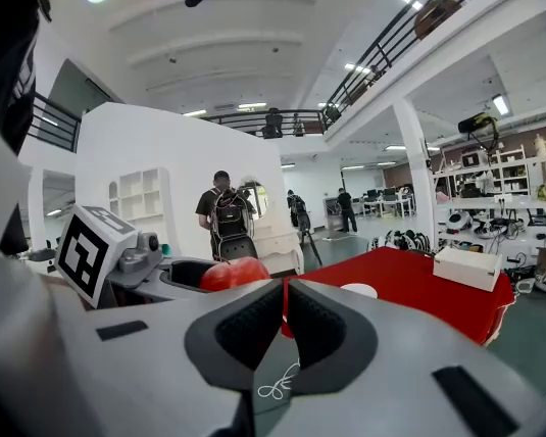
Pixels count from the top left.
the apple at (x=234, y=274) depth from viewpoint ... 17.5 cm
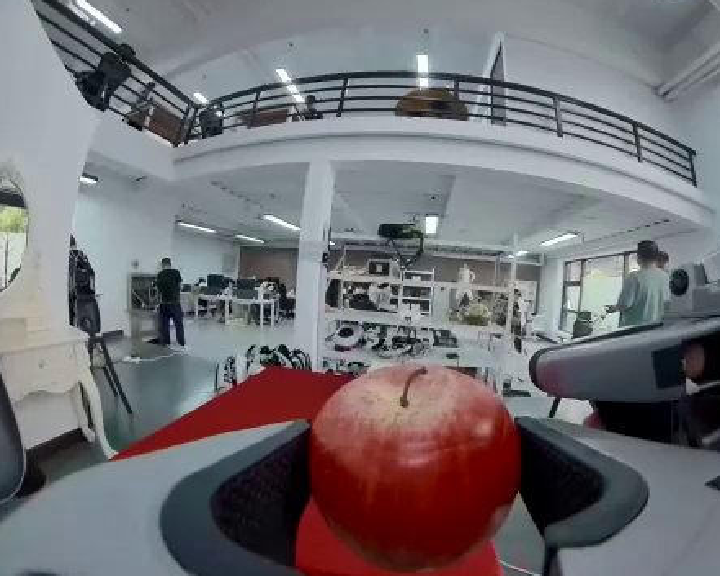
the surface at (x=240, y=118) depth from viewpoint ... 320.9 cm
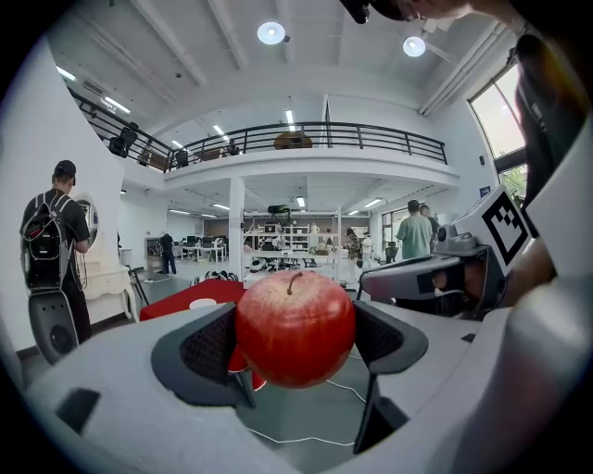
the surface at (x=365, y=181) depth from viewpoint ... 351.5 cm
